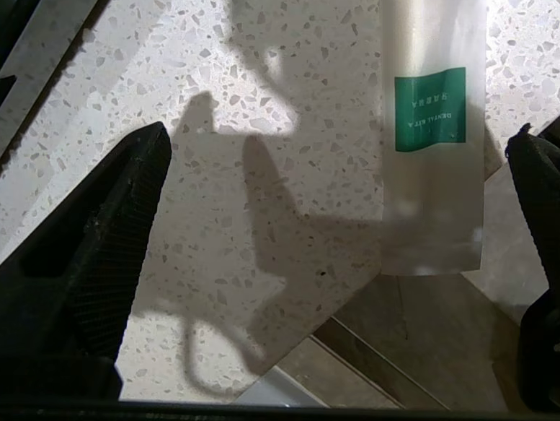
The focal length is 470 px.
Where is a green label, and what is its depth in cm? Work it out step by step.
Pixel: (431, 104)
Endpoints: (430, 74), (430, 145)
Apparent size = 145 - 74 = 71 px
Actual size ≈ 2.7 cm
Distance from the camera = focal length × actual size / apparent size = 470 × 2.7 / 71 = 17.9 cm
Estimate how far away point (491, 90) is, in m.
0.18
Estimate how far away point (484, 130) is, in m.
0.17
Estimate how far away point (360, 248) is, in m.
0.20
